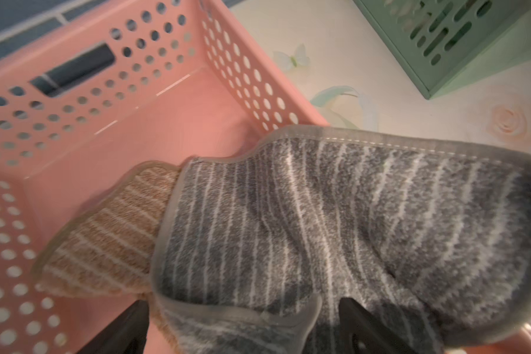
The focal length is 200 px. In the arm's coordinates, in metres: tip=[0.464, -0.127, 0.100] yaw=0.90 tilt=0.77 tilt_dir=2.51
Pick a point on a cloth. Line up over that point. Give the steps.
Cloth: at (390, 221)
Spot straight below the gripper: (248, 280)
Gap right in the image ≈ 0.076 m
Gap up in the image ≈ 0.032 m
Image right, in the arm's axes = (cos(yaw), sin(yaw)) = (cos(0.90), sin(0.90)) = (0.622, 0.783)
Image up, in the arm's axes = (-sin(yaw), cos(yaw)) = (-0.783, 0.622)
Move = gap right × image right + gap up × image up = 0.076 × (0.622, 0.783) + 0.032 × (-0.783, 0.622) = (0.022, 0.079) m
New position = tip + move = (0.464, -0.127) + (0.022, 0.079) = (0.486, -0.048) m
Length of the move = √(0.022² + 0.079²) = 0.082 m
Lined up already (within 0.02 m)? 0.082 ≥ 0.02, so no
